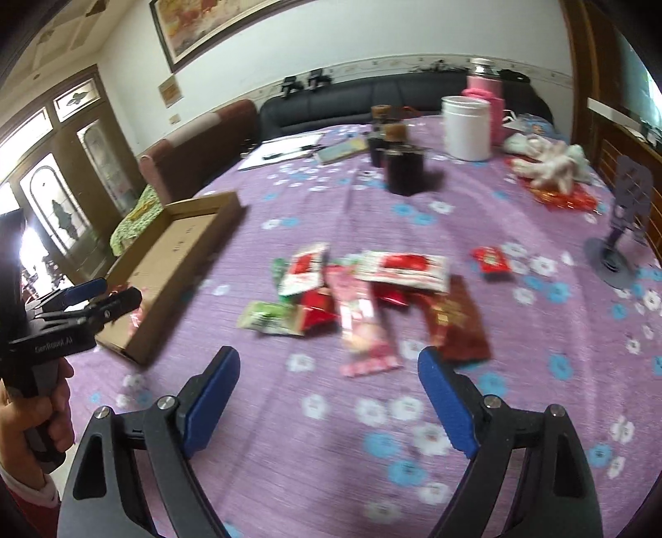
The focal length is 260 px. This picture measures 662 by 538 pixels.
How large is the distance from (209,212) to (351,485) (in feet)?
1.50

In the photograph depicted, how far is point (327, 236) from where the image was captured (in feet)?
0.96

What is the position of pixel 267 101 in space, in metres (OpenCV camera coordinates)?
(-0.428, -1.227, 1.415)

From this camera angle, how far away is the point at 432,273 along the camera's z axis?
0.19 meters

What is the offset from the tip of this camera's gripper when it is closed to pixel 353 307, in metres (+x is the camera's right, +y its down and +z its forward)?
(0.016, -0.015, 0.060)

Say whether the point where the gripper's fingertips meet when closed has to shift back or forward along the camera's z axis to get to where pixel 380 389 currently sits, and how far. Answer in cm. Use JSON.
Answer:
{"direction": "forward", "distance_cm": 3.2}

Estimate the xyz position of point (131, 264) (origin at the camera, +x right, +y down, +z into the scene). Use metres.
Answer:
(-0.368, -0.026, 0.367)

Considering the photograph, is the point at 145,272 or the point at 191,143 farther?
the point at 191,143

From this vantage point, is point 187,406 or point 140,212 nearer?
point 187,406

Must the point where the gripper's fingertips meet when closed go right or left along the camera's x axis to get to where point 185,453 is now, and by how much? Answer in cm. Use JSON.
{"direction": "left", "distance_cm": 4.2}

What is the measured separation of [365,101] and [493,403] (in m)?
1.52

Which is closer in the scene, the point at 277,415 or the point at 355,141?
the point at 277,415

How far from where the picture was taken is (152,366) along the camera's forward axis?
218 mm

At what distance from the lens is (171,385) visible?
197 millimetres

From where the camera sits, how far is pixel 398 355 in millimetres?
176

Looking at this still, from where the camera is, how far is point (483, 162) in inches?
13.52

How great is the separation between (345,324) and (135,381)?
0.799 ft

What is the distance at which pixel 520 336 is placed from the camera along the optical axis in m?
0.15

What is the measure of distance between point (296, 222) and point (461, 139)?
302 millimetres

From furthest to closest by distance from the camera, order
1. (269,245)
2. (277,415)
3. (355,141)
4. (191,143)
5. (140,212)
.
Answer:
(140,212) → (191,143) → (355,141) → (269,245) → (277,415)

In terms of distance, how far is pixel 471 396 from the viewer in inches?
2.78

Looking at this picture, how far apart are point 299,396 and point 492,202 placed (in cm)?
29.2

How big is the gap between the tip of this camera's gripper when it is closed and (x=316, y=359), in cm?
6.8

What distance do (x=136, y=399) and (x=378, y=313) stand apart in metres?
0.26

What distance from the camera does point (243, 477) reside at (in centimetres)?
13.1

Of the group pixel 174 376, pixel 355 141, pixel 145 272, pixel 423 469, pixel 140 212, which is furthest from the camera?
pixel 140 212

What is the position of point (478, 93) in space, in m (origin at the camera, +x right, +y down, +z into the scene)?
(0.275, -0.342, 0.315)
